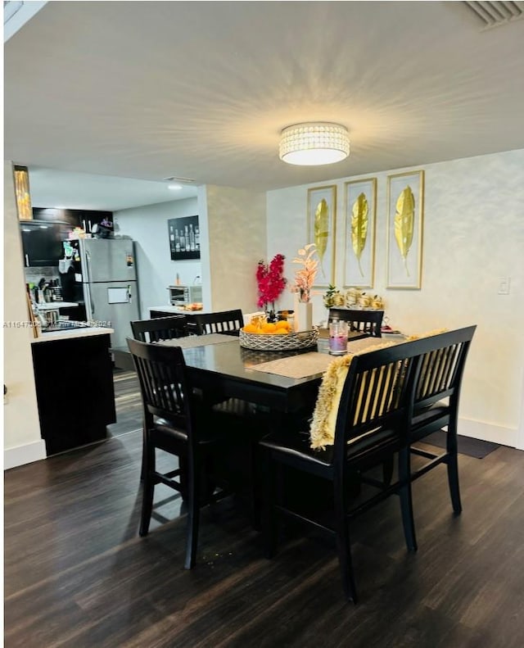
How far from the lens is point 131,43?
4.98 feet

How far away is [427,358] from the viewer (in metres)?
2.15

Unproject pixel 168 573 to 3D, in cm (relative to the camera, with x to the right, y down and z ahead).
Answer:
(-41, 110, 200)

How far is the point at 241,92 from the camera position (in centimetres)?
195

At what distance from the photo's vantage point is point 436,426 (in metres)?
2.37

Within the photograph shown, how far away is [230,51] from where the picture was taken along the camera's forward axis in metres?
1.59

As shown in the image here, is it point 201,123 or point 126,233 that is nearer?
point 201,123

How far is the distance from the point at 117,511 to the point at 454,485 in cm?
185

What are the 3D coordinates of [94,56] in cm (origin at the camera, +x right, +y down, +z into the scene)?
(-59, -95, 160)

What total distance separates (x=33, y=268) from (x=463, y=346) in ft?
20.5

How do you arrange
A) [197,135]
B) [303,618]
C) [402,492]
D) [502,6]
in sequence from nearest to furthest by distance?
[502,6]
[303,618]
[402,492]
[197,135]

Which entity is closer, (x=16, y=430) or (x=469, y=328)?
(x=469, y=328)

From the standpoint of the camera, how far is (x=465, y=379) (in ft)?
11.6

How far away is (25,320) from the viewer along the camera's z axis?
3.11m

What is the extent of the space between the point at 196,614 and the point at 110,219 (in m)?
6.51

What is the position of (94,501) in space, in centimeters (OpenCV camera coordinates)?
(-97, 103, 263)

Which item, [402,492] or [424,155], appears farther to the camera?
[424,155]

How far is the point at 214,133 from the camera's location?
2.54 metres

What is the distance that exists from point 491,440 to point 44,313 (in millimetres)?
3837

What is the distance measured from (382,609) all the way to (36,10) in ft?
7.72

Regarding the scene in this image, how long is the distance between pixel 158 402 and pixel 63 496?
3.50 feet

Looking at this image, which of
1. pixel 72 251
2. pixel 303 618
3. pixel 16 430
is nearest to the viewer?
pixel 303 618

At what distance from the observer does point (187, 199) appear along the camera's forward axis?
6.00 m
